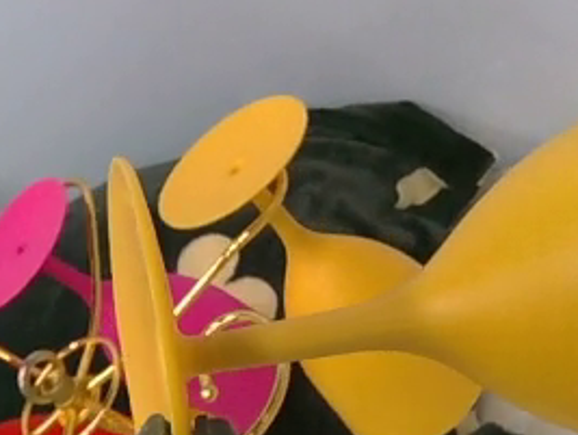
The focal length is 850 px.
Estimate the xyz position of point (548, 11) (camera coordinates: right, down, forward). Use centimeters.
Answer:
(18.3, -14.4, 63.9)

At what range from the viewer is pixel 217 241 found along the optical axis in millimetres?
596

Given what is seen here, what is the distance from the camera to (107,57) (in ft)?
2.31

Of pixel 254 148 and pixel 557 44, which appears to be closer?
pixel 254 148

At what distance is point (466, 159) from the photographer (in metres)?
0.68

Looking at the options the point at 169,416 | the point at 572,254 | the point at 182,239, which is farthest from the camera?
the point at 182,239

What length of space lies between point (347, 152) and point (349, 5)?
107mm

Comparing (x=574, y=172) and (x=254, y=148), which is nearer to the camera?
(x=574, y=172)

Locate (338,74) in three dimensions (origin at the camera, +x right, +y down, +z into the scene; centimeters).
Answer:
(3.8, -11.2, 69.8)

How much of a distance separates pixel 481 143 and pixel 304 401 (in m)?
0.30

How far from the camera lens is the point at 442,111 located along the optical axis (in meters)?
0.72

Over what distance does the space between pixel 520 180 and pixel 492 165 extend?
1.720 feet

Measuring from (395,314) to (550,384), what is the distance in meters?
0.03

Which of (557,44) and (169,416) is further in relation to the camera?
(557,44)

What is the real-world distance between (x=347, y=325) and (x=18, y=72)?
628mm

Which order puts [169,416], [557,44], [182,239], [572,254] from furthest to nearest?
[557,44]
[182,239]
[572,254]
[169,416]

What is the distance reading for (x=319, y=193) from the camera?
0.64 m

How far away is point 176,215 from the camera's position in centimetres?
35.3

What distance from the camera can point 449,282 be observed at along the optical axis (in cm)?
16.2

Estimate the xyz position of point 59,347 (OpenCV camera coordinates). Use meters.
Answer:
(-0.168, 0.095, 0.605)

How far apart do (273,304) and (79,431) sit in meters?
0.24

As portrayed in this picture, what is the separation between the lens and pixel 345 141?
0.67m

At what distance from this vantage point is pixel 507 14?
0.64 metres
